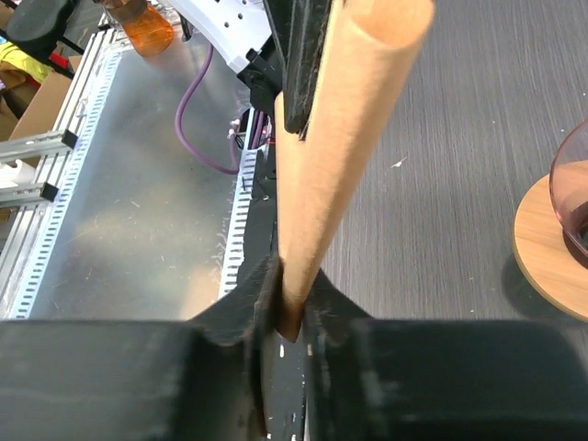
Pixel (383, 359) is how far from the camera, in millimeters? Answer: 33 millimetres
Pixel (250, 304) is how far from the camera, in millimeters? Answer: 91 millimetres
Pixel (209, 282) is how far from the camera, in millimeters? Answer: 483 millimetres
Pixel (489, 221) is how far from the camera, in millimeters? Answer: 401 millimetres
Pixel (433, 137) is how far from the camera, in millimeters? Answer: 463 millimetres
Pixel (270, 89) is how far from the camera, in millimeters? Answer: 421 millimetres
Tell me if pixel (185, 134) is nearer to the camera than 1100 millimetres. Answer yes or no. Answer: yes
